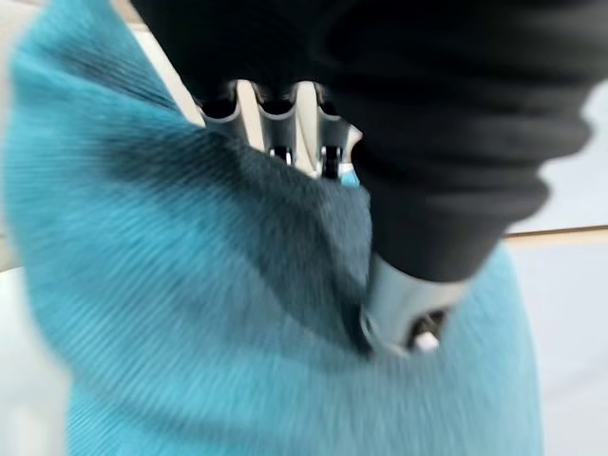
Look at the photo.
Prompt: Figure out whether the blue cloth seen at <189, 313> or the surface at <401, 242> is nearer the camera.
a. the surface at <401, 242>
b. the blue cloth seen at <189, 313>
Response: a

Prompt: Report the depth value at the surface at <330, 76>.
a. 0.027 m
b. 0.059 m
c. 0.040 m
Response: b

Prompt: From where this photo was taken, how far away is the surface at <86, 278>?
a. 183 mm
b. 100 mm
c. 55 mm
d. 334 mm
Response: b

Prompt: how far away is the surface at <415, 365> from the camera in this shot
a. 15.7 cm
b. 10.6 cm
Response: b

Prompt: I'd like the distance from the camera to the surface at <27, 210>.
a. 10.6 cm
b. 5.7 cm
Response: a

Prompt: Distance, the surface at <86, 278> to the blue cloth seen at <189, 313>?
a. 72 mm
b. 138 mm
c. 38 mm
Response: c

